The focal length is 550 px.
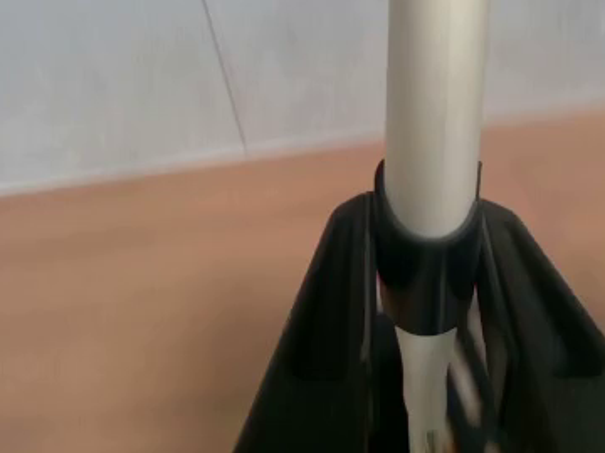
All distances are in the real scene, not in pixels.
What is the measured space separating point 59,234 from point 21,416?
21.3cm

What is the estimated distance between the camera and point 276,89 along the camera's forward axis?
68.2 centimetres

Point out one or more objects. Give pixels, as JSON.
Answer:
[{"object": "cream utensil handle", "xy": [437, 67]}]

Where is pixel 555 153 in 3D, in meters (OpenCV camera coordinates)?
(0.301, -0.088, 0.621)

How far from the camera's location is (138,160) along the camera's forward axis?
72.3cm

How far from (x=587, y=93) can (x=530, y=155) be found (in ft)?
0.53

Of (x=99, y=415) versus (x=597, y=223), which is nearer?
(x=99, y=415)

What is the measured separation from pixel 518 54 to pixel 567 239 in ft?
0.87

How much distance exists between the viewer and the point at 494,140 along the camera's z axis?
65.0cm

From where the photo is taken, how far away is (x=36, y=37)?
2.059 feet

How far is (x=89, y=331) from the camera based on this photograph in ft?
1.66

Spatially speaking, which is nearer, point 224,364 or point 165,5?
point 224,364

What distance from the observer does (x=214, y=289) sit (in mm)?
525

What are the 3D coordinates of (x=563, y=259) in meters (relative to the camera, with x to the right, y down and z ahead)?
(0.252, 0.032, 0.499)

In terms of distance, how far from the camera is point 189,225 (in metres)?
0.60

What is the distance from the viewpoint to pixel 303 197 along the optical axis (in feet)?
2.00

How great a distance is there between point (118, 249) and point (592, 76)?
24.17 inches

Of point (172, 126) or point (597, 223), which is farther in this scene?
point (172, 126)
